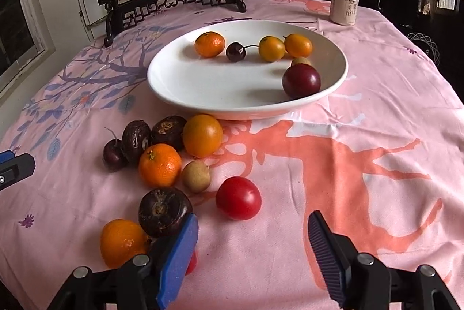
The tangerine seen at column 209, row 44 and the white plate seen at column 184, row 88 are 0.08 m apart.
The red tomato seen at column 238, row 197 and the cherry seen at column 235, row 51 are 0.21 m apart.
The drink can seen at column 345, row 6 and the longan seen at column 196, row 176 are 0.48 m apart.
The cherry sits 0.28 m from the camera.
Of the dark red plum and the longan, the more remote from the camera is the dark red plum.
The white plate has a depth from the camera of 0.26 m.
